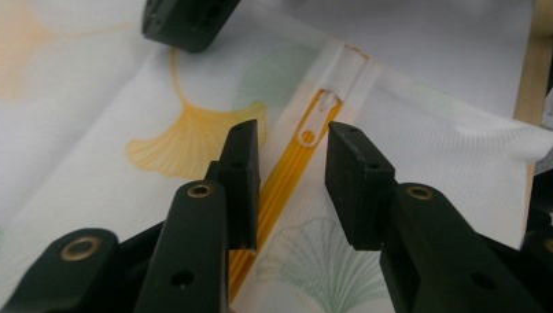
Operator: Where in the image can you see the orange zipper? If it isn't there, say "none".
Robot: (x=273, y=201)
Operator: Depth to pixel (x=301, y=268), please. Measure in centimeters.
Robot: 11.0 centimeters
